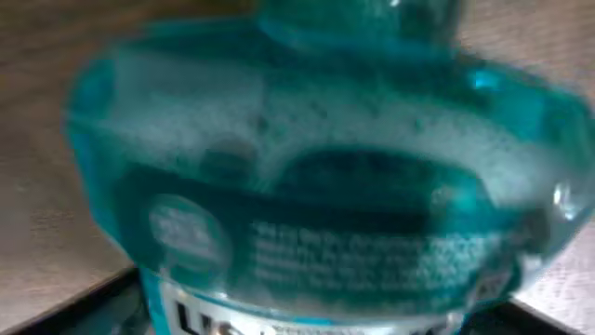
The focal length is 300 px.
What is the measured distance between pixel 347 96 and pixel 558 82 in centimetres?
4.7

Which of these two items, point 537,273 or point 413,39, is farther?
point 537,273

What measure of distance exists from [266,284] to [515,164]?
61mm

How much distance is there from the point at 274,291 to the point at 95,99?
55mm

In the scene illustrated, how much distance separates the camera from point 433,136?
0.063 metres

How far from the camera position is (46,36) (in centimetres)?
6.1

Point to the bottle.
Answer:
(316, 186)

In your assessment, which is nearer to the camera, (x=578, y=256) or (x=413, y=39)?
(x=413, y=39)

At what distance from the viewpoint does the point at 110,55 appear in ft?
0.200

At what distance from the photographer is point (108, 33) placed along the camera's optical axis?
6.1 centimetres

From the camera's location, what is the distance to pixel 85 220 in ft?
0.285

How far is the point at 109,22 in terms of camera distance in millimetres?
60

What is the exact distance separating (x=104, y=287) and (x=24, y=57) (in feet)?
0.179

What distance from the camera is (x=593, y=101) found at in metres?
0.067

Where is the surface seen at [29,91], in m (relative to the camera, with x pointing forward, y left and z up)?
(0.067, 0.060, 0.017)

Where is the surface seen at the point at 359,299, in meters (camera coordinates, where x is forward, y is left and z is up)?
(0.050, -0.011, -0.022)

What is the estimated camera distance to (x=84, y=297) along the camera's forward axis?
0.068 metres
